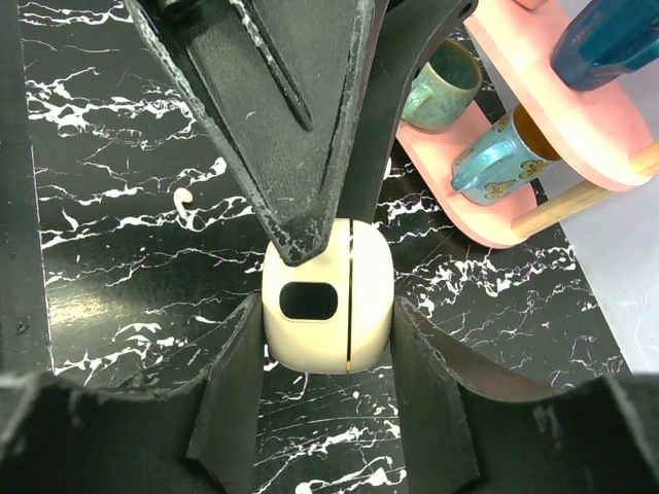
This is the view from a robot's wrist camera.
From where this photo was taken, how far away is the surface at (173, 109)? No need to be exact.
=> around 458 mm
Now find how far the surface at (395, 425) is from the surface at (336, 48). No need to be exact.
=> around 403 mm
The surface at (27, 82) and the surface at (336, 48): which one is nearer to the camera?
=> the surface at (336, 48)
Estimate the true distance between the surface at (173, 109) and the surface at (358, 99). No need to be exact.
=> around 416 mm
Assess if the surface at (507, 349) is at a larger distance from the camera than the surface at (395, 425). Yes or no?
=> yes
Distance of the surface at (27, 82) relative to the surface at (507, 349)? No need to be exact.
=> around 622 mm
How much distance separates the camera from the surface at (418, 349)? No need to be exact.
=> around 94 mm
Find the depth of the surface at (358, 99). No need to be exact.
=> around 109 mm
